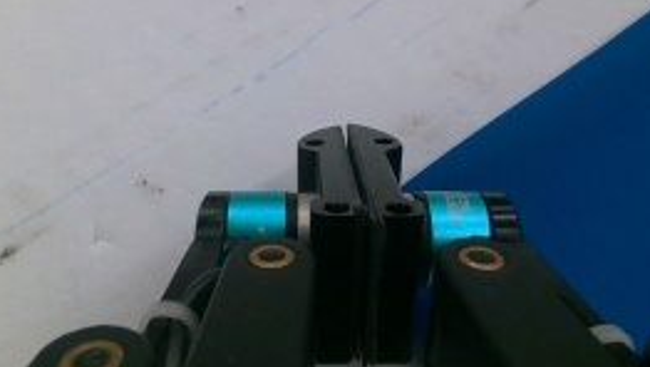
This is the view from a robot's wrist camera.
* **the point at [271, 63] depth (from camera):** 13.6 centimeters
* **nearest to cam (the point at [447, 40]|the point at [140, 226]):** The point at [140, 226]
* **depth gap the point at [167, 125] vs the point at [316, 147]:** 3.0 centimeters
